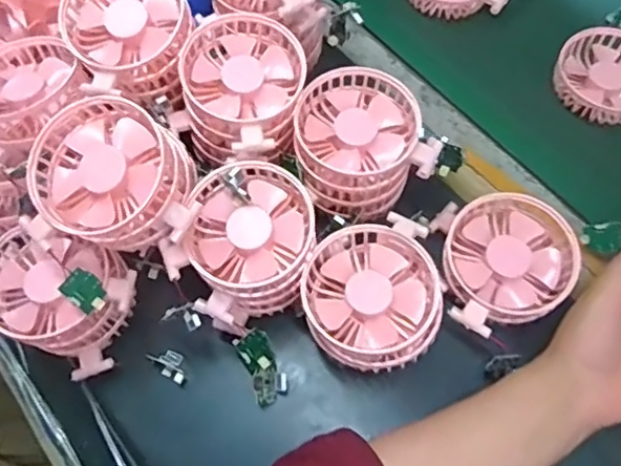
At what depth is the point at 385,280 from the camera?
0.421m

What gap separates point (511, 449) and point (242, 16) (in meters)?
0.351

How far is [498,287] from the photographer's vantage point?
0.458 metres

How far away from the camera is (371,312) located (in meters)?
0.417

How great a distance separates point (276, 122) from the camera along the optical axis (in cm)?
43.6

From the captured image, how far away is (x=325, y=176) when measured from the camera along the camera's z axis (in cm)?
44.8

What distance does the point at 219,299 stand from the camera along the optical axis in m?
0.426

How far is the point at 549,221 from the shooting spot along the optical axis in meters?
0.460

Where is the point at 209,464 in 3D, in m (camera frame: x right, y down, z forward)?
(-0.079, 0.175, 0.473)

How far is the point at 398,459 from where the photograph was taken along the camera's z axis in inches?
15.79

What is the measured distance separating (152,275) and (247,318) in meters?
0.089

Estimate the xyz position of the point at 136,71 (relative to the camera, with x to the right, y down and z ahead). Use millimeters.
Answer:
(-129, -120, 438)

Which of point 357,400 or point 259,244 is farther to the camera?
point 357,400

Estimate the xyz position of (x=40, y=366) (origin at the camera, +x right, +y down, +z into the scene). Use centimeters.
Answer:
(-22.1, 10.8, 49.2)

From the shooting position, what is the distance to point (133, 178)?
0.391 metres

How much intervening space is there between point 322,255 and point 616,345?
201 millimetres

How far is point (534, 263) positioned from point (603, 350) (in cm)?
7.7

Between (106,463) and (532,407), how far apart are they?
30.7 centimetres

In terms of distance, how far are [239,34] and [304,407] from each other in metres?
0.291

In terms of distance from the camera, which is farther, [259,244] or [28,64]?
[28,64]
